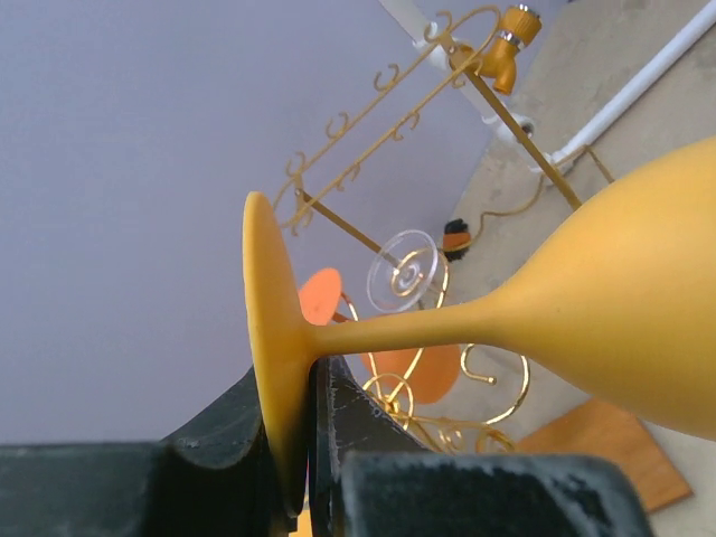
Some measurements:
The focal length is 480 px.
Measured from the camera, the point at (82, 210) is 55.2cm away.
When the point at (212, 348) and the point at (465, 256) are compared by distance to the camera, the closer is the point at (212, 348).
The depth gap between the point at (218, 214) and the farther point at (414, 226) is 19.2cm.
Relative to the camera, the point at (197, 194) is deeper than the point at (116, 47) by 8.6cm.
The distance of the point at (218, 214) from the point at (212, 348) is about 19.2cm.
